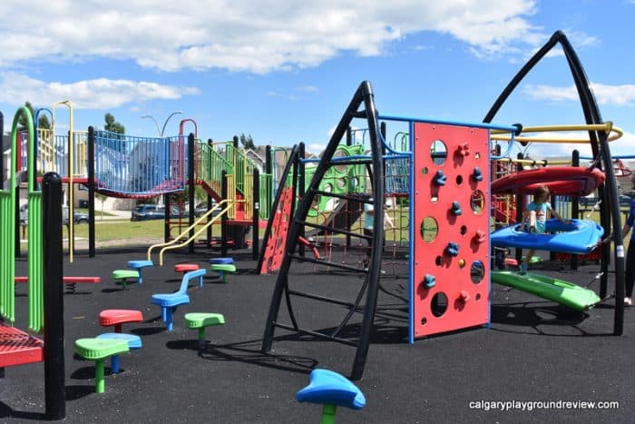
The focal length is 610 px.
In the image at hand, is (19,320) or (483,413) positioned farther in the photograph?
(19,320)

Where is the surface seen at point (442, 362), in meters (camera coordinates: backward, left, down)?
(-5.55, -1.14, 1.37)

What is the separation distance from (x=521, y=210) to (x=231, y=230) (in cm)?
869

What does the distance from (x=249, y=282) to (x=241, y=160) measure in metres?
6.27

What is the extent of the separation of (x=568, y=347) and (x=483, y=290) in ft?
3.61

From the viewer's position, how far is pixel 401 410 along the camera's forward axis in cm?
427

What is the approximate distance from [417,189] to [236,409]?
304cm

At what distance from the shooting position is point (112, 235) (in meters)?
25.0

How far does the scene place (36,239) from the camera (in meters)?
4.18

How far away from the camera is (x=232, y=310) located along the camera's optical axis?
26.3ft

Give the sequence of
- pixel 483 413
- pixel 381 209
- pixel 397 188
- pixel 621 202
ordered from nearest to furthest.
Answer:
pixel 483 413 → pixel 381 209 → pixel 397 188 → pixel 621 202

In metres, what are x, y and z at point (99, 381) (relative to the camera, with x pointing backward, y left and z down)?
(-4.59, 1.65, 1.28)

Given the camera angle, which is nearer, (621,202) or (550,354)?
(550,354)

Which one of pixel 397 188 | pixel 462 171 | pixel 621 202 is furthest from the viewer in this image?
pixel 621 202

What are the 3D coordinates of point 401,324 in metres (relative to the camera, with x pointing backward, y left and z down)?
(-7.23, -1.00, 1.34)

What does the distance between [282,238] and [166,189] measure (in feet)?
16.3

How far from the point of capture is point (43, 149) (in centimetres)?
1462

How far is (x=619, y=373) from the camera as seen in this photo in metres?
5.29

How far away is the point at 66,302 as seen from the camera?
27.8 ft

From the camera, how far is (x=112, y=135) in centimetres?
1545

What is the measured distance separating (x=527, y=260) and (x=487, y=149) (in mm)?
2213

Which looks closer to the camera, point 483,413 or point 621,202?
point 483,413

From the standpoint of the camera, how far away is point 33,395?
15.0 ft
